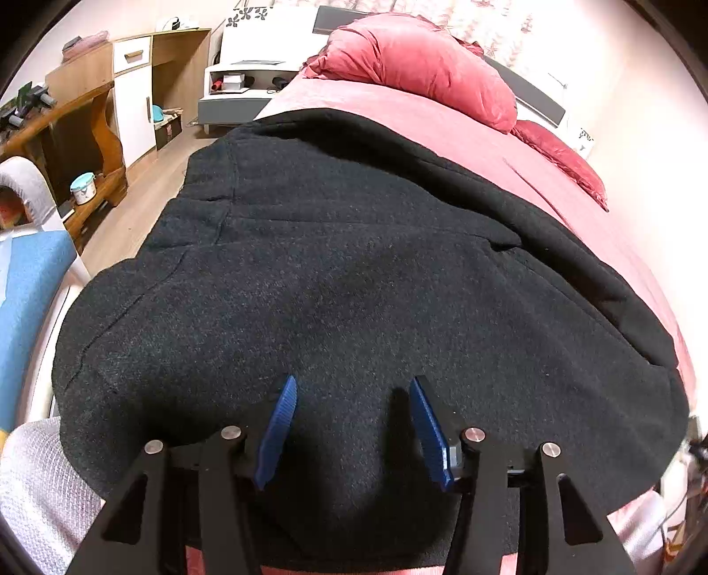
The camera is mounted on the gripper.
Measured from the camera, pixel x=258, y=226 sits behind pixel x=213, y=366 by 58 millimetres.
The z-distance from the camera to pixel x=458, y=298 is 161 millimetres.
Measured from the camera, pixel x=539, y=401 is 130 millimetres away.
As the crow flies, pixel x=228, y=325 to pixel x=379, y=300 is 78 millimetres.
